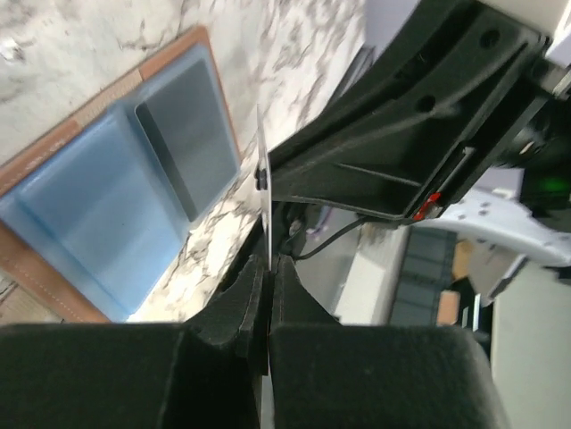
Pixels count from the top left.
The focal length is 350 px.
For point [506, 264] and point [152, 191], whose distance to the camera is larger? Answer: Point [506, 264]
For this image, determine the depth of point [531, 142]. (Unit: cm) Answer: Roughly 18.5 cm
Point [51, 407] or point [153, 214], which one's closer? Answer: Point [51, 407]
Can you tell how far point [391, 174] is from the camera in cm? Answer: Roughly 17.6 cm
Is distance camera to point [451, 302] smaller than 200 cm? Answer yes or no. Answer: No
